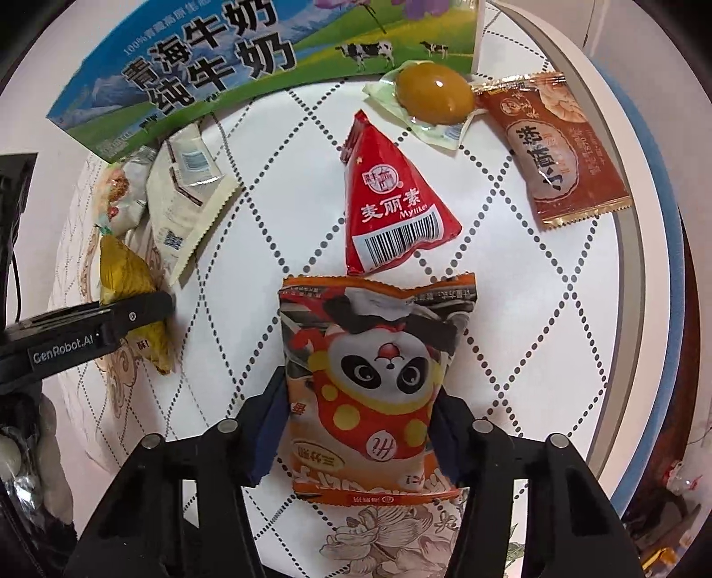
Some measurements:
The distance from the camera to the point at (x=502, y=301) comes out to 11.2 cm.
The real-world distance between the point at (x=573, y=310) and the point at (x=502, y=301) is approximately 4.1 cm.
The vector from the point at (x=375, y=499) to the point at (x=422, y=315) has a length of 7.7 cm.
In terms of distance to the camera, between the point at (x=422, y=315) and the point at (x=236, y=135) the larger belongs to the point at (x=236, y=135).
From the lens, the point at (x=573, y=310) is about 10.3 cm away.
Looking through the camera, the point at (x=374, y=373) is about 8.9 cm away.
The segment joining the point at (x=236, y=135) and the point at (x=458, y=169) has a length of 15.4 cm.
